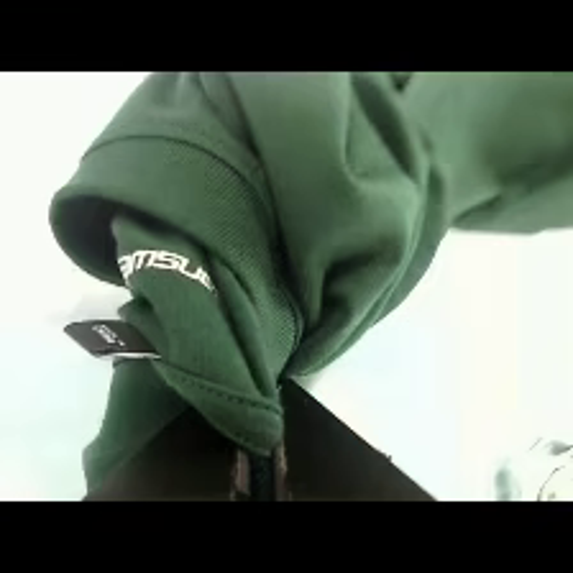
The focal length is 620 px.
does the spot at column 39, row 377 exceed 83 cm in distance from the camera no
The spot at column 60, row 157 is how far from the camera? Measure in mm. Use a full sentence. The spot at column 60, row 157 sits 351 mm from the camera.
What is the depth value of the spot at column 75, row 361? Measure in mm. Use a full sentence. The z-distance from the camera to the spot at column 75, row 361 is 376 mm.
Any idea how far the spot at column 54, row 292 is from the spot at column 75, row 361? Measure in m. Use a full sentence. Taking depth into account, the spot at column 54, row 292 and the spot at column 75, row 361 are 0.045 m apart.
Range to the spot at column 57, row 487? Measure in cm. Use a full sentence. Along the camera's viewing axis, the spot at column 57, row 487 is 37.4 cm out.
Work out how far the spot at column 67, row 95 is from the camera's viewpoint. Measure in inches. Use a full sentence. In camera coordinates, the spot at column 67, row 95 has a depth of 13.7 in.
